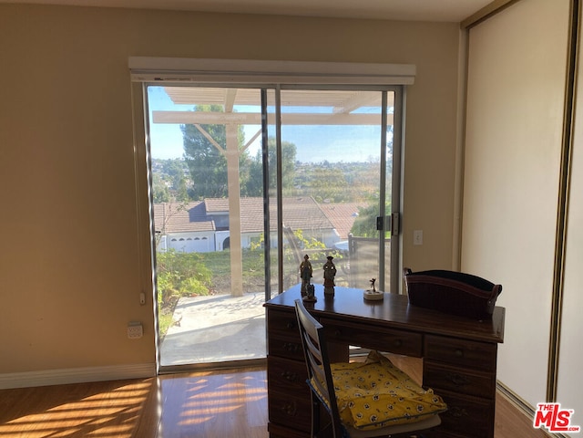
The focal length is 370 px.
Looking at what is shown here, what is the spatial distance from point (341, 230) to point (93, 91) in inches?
81.2

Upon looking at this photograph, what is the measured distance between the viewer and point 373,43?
2801 millimetres

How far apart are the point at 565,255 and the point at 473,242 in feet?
2.60

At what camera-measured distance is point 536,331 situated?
7.38 ft

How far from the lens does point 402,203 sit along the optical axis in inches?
117

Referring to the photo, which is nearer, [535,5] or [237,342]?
[535,5]

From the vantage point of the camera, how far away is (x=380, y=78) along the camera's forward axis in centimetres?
278

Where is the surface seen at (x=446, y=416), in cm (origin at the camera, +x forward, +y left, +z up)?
(157, -65, -82)

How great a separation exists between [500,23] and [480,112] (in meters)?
0.57

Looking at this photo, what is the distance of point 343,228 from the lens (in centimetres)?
302

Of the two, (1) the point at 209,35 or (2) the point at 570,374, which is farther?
(1) the point at 209,35

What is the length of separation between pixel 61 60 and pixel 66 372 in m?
2.20

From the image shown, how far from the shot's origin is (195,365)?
2928mm

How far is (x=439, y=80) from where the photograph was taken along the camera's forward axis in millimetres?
2885

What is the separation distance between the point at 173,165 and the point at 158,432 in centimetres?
174

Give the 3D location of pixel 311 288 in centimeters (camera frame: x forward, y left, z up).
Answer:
(194, -11, -36)

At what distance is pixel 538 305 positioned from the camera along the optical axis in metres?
2.23

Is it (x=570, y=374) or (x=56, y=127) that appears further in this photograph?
(x=56, y=127)

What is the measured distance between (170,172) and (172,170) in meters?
0.02

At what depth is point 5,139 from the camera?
100 inches

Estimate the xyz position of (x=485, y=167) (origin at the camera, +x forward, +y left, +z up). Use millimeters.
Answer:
(2674, -1381, 367)
